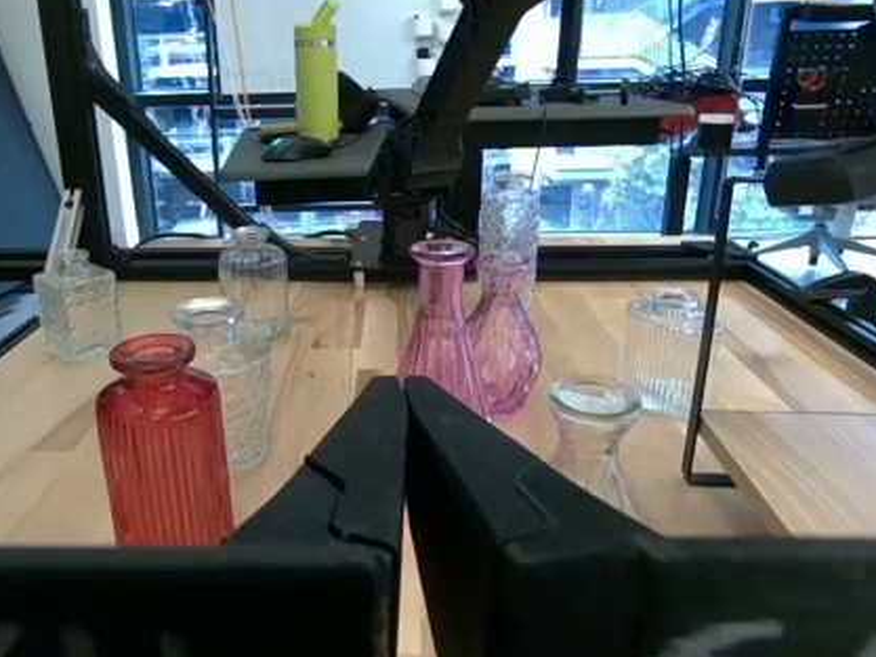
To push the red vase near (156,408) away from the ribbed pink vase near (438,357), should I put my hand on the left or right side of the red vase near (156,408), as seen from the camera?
right
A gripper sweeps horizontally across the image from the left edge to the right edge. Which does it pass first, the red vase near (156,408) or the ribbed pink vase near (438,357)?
the red vase
